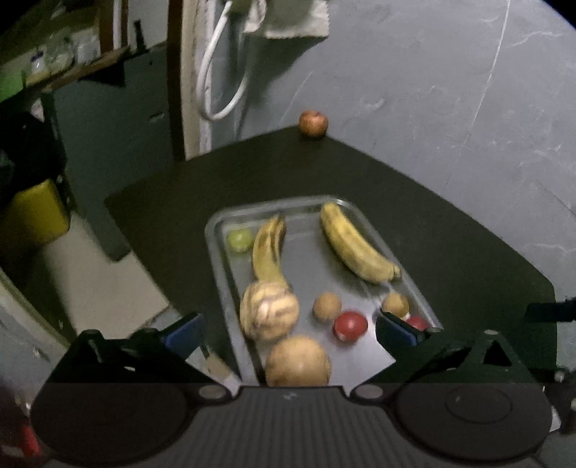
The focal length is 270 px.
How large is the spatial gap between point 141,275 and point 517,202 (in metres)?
1.350

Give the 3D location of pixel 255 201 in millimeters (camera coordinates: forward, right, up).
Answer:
(365, -50, 67)

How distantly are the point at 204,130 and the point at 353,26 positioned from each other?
50.0 cm

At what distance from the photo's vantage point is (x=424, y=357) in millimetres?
75

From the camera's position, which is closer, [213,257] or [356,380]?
[356,380]

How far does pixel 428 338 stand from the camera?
0.291ft

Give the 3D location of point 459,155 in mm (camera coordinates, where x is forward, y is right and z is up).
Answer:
(399, 313, 174)

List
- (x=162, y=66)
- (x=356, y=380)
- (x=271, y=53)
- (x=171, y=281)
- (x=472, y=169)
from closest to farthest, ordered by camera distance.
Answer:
1. (x=356, y=380)
2. (x=171, y=281)
3. (x=472, y=169)
4. (x=271, y=53)
5. (x=162, y=66)

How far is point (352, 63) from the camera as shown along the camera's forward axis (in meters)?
0.432

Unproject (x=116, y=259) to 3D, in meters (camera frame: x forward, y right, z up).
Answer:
(1.096, -0.853, -0.050)

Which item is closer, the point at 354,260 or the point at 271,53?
the point at 354,260

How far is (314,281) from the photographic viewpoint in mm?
287

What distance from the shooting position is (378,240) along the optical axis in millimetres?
322

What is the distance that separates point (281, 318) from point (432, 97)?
0.456 meters

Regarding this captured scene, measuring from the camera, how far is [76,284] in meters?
0.976

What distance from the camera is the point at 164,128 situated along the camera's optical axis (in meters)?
0.950

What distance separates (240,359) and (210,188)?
0.850ft

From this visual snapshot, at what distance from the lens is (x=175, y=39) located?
0.494 metres

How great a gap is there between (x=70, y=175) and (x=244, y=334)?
3.248 ft

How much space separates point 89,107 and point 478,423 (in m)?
1.062

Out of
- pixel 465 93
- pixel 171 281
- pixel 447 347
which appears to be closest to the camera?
pixel 447 347

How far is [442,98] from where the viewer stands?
0.363 metres

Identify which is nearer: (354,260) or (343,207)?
(354,260)
